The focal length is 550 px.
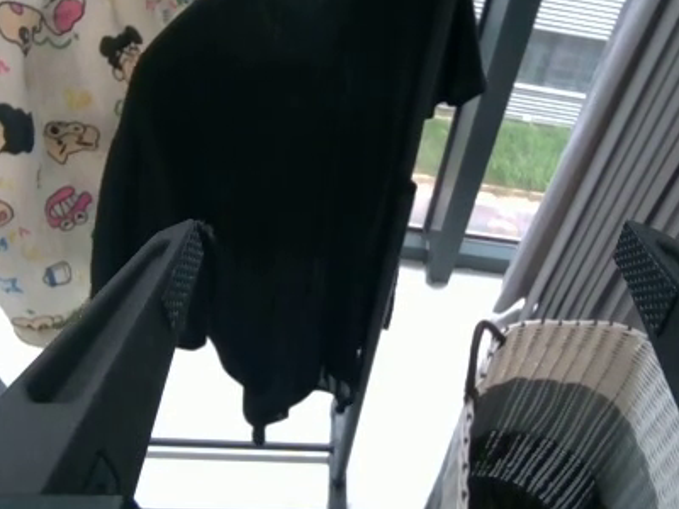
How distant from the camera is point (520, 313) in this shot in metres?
1.55

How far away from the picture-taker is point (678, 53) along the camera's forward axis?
0.99 m

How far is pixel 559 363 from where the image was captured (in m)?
0.99

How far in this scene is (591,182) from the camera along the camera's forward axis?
1.23 m

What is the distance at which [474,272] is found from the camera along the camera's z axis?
1772mm

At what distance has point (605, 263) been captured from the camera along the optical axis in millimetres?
1364

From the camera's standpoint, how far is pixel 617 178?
1.21 metres

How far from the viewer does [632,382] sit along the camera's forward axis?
0.97 meters

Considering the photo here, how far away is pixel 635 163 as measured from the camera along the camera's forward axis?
1.17 m
